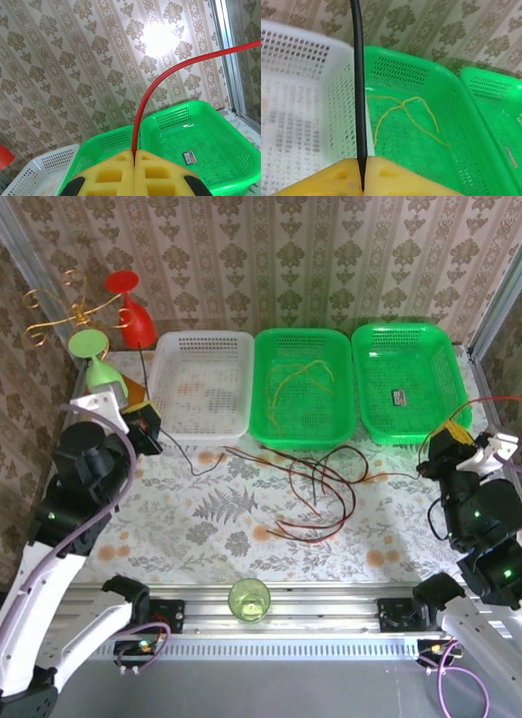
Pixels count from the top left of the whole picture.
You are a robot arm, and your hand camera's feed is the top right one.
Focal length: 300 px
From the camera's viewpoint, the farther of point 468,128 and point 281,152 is point 468,128.
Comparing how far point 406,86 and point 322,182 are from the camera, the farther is point 406,86.
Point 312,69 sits 60.4 cm from the camera.
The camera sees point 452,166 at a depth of 63.5 cm.
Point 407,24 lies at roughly 67.5 cm from the camera.
